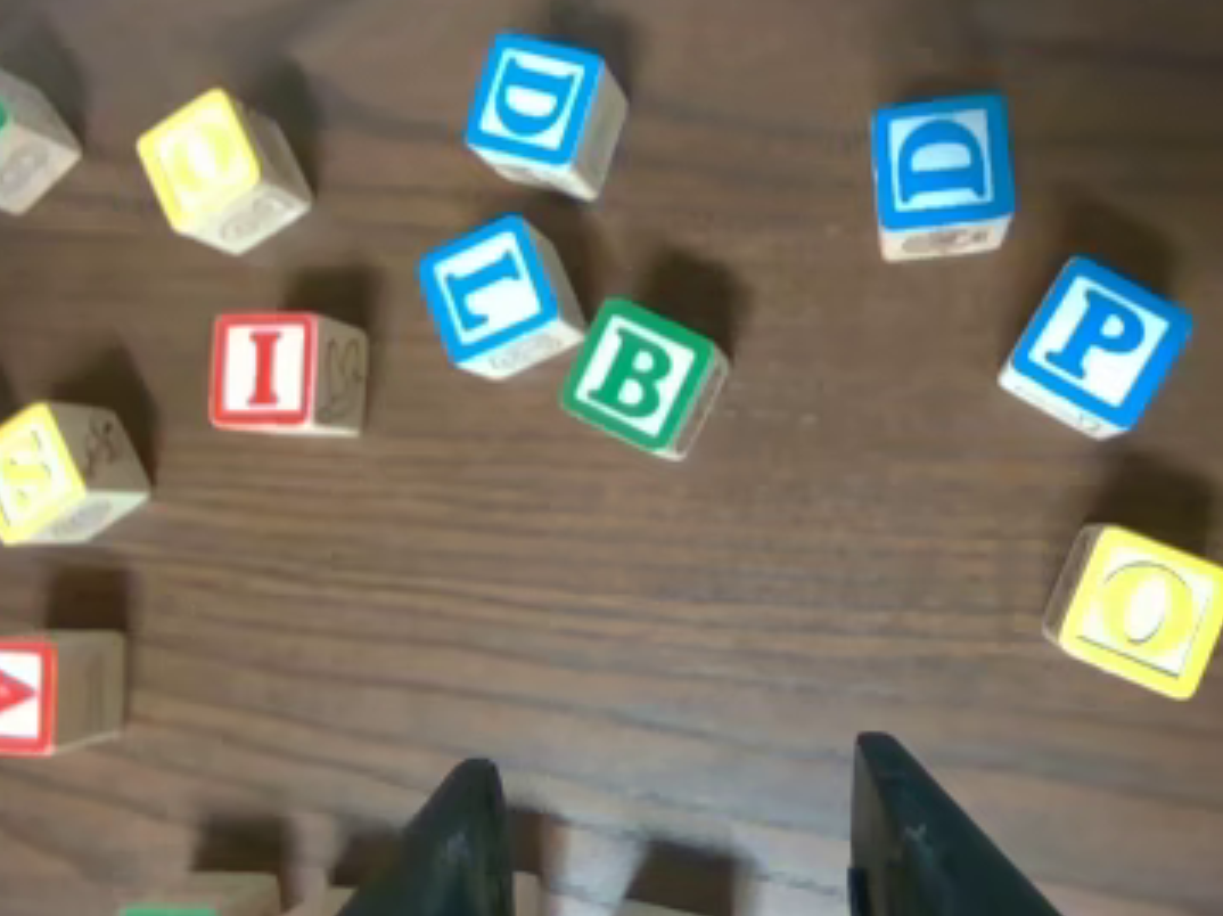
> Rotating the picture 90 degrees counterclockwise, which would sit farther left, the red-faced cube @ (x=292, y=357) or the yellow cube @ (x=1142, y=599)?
the red-faced cube
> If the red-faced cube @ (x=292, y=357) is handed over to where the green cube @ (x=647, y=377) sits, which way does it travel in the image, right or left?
right
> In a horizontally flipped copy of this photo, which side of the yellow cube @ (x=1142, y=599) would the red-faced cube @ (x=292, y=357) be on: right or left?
right
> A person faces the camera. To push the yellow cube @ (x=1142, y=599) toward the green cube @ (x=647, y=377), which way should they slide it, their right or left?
right
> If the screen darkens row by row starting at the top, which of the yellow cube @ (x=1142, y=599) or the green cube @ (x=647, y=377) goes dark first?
the green cube
